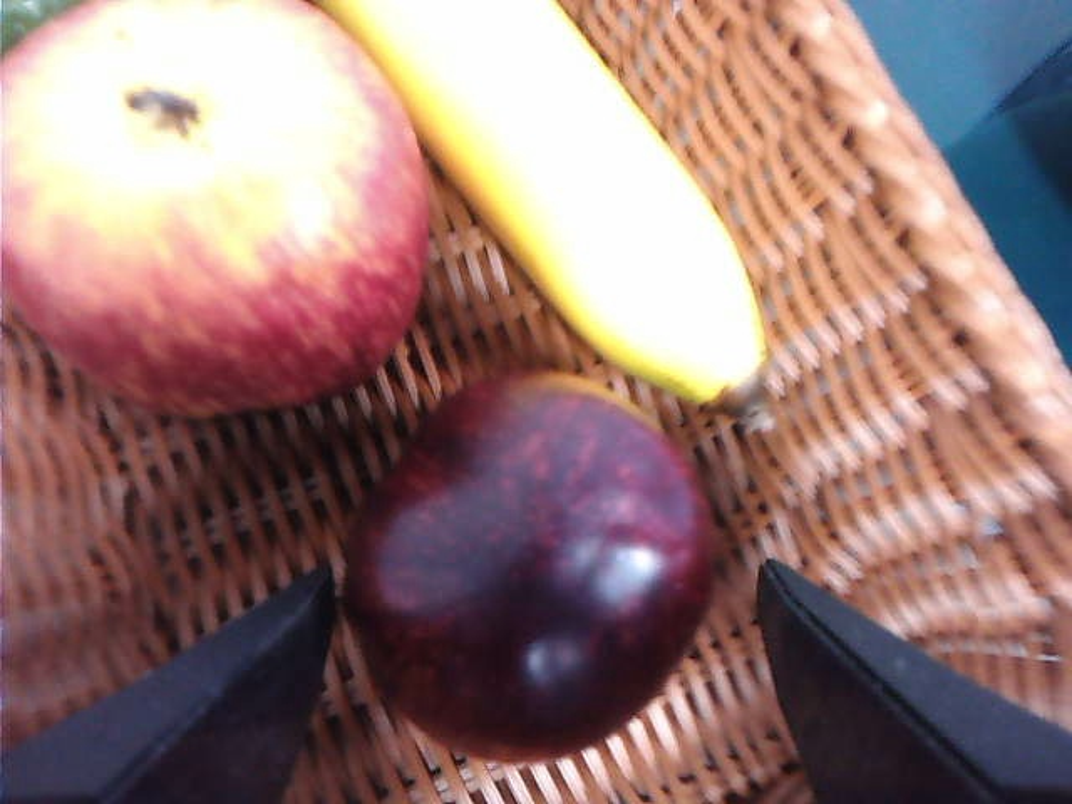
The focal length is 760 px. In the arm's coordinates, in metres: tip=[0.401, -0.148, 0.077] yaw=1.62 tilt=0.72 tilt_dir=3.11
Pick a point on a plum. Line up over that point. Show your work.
Plum: at (533, 561)
Spot straight below the gripper: (554, 585)
Offset right in the picture ≈ -0.005 m
Offset up in the picture ≈ 0.000 m
Picture right, in the arm's axes = (cos(yaw), sin(yaw)) = (cos(1.62), sin(1.62)) = (-0.049, 0.999)
Picture up, in the arm's axes = (-sin(yaw), cos(yaw)) = (-0.999, -0.049)
Move = offset right × picture right + offset up × picture up = -0.005 × (-0.049, 0.999) + 0.000 × (-0.999, -0.049) = (0.000, -0.005) m
Goal = tip + move = (0.401, -0.148) + (0.000, -0.005) = (0.401, -0.153) m
Length of the move = √(0.000² + (-0.005)²) = 0.005 m
Lined up already (within 0.02 m)? 0.005 < 0.02, so yes
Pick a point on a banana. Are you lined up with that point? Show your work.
Banana: at (570, 186)
Spot straight below the gripper: (554, 585)
Offset right in the picture ≈ 0.003 m
Offset up in the picture ≈ 0.073 m
Picture right, in the arm's axes = (cos(yaw), sin(yaw)) = (cos(1.62), sin(1.62)) = (-0.049, 0.999)
Picture up, in the arm's axes = (-sin(yaw), cos(yaw)) = (-0.999, -0.049)
Move = offset right × picture right + offset up × picture up = 0.003 × (-0.049, 0.999) + 0.073 × (-0.999, -0.049) = (-0.073, -0.001) m
Goal = tip + move = (0.401, -0.148) + (-0.073, -0.001) = (0.328, -0.149) m
Length of the move = √((-0.073)² + (-0.001)²) = 0.073 m
Lined up (within 0.02 m)? 0.073 ≥ 0.02, so no
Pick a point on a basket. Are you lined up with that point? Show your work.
Basket: at (905, 335)
Spot straight below the gripper: (554, 585)
Offset right in the picture ≈ 0.063 m
Offset up in the picture ≈ 0.044 m
Picture right, in the arm's axes = (cos(yaw), sin(yaw)) = (cos(1.62), sin(1.62)) = (-0.049, 0.999)
Picture up, in the arm's axes = (-sin(yaw), cos(yaw)) = (-0.999, -0.049)
Move = offset right × picture right + offset up × picture up = 0.063 × (-0.049, 0.999) + 0.044 × (-0.999, -0.049) = (-0.047, 0.061) m
Goal = tip + move = (0.401, -0.148) + (-0.047, 0.061) = (0.354, -0.087) m
Length of the move = √((-0.047)² + 0.061²) = 0.077 m
Lined up (within 0.02 m)? 0.077 ≥ 0.02, so no
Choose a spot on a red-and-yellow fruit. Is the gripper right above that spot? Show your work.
Red-and-yellow fruit: at (203, 186)
Spot straight below the gripper: (554, 585)
Offset right in the picture ≈ -0.051 m
Offset up in the picture ≈ 0.051 m
Picture right, in the arm's axes = (cos(yaw), sin(yaw)) = (cos(1.62), sin(1.62)) = (-0.049, 0.999)
Picture up, in the arm's axes = (-sin(yaw), cos(yaw)) = (-0.999, -0.049)
Move = offset right × picture right + offset up × picture up = -0.051 × (-0.049, 0.999) + 0.051 × (-0.999, -0.049) = (-0.048, -0.053) m
Goal = tip + move = (0.401, -0.148) + (-0.048, -0.053) = (0.353, -0.201) m
Length of the move = √((-0.048)² + (-0.053)²) = 0.072 m
Lined up (within 0.02 m)? 0.072 ≥ 0.02, so no
